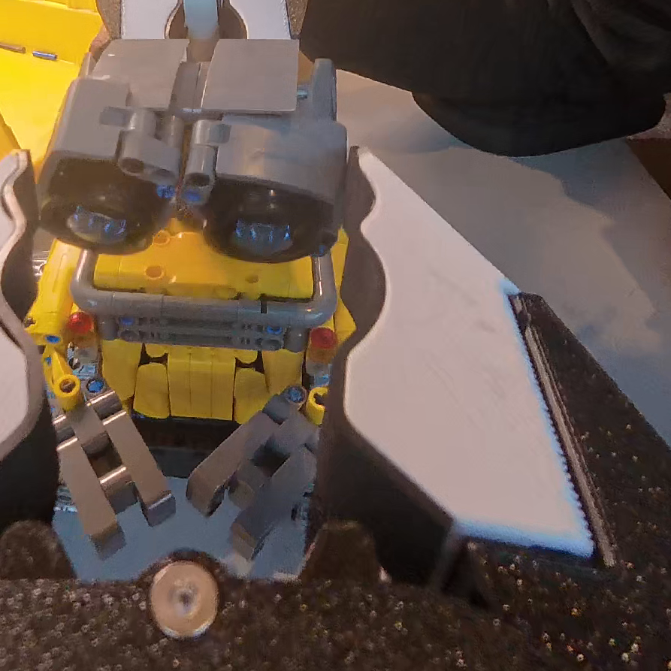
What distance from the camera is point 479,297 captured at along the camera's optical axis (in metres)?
0.099

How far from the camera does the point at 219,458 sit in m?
0.181

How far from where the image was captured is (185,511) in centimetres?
26.3

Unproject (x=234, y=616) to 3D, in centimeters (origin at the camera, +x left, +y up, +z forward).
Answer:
(0.9, -2.3, 5.6)

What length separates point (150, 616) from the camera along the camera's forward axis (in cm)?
5.4

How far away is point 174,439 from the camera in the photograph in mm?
237

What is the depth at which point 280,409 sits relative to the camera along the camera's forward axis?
0.192 meters

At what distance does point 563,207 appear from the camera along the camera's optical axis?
1.430ft

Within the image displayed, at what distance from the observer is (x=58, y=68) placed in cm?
46.2

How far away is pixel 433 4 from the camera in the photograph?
13.96 inches
